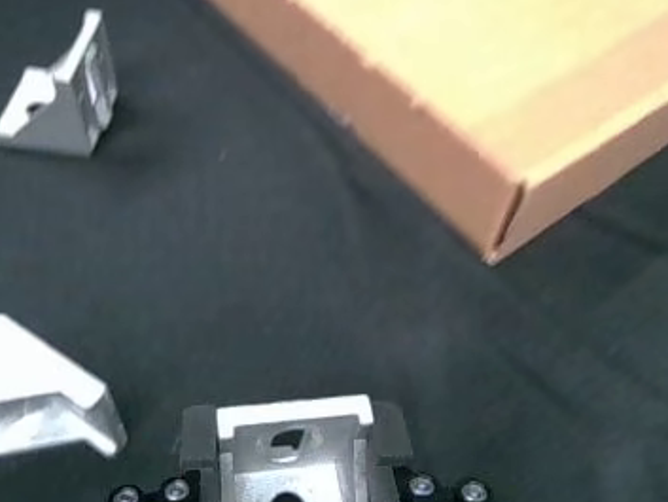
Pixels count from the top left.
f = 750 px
Query: Please give distance of pixel (161, 466) from pixel (231, 328). Measure in centimetres. A rough figure will do. Digits only.
Result: 5
Query: Depth-wise, which is further back, pixel (161, 466) or pixel (324, 215)?
Result: pixel (324, 215)
Query: For the log: distance between pixel (55, 205) and pixel (324, 215) in centimetres? A rough figure will do. Digits only.
Result: 10
Query: Seen from the camera, which is farther off, pixel (564, 175) or pixel (629, 23)?
Result: pixel (629, 23)
